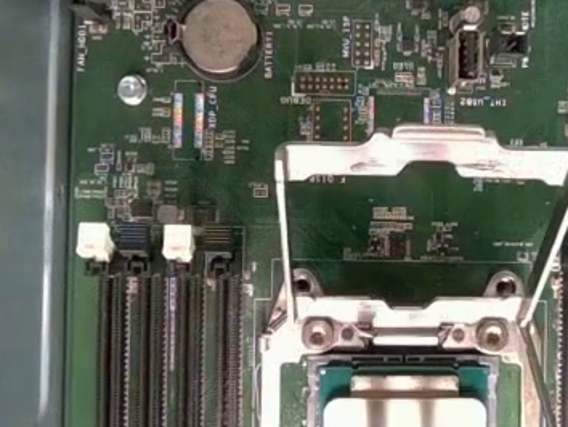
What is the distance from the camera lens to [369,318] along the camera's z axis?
16.4 cm

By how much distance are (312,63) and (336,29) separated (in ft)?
0.04

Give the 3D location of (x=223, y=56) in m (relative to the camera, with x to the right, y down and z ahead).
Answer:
(-0.015, -0.041, 0.170)

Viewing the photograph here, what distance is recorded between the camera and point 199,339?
6.84 inches

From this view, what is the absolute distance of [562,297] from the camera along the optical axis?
16.7cm

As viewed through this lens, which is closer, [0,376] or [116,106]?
[0,376]

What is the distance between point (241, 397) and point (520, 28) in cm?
12.6

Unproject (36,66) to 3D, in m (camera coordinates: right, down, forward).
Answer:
(-0.061, -0.037, 0.166)

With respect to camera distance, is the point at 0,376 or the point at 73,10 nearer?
the point at 0,376

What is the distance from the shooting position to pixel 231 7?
6.71 inches

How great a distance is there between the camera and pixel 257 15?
0.17m

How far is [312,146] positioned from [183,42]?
0.07 meters

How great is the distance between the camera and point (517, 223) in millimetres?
169

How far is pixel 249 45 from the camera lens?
0.557 feet

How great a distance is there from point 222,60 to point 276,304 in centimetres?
6.6

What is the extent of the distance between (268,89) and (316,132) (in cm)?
1.8

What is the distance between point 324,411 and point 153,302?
2.09 inches

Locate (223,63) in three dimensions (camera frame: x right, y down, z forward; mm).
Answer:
(-15, -40, 171)

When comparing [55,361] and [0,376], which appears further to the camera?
[55,361]

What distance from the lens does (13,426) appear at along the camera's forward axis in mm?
158

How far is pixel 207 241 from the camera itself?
0.535ft
